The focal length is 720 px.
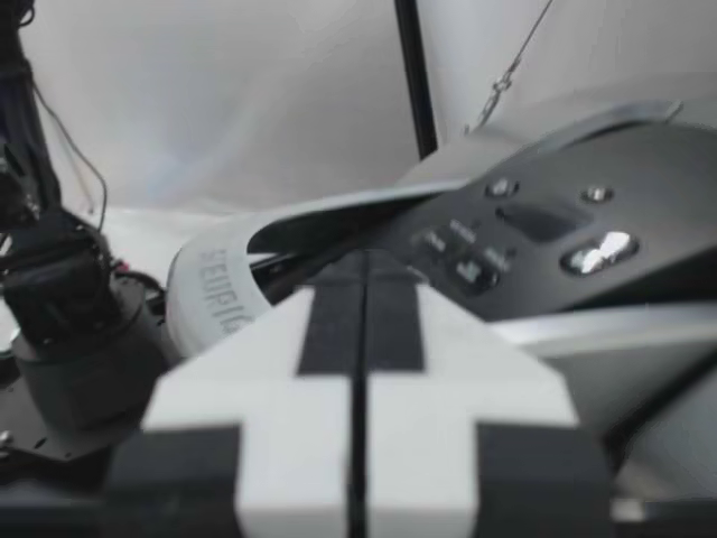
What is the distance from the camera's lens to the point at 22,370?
585mm

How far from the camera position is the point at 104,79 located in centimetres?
88.2

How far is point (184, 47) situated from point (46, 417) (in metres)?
0.439

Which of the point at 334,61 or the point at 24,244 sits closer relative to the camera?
the point at 24,244

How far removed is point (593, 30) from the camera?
1.698 ft

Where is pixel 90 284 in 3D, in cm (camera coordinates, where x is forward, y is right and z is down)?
(55.4, -20.6, 0.4)

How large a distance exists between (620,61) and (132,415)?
47.8cm

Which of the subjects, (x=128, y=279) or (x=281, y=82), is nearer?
(x=128, y=279)

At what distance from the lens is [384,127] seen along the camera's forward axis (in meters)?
0.815

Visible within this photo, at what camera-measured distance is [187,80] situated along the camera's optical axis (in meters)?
0.832

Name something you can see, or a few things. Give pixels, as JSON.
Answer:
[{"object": "button panel", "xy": [504, 240]}]

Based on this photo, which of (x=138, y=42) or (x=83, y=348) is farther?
(x=138, y=42)

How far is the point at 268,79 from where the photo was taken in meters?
0.815

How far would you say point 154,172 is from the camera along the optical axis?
93.1cm

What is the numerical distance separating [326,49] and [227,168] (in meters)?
0.200

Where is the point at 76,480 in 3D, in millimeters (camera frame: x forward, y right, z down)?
(577, -225, 163)

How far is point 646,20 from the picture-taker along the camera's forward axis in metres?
0.470

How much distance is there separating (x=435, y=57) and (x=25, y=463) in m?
0.552
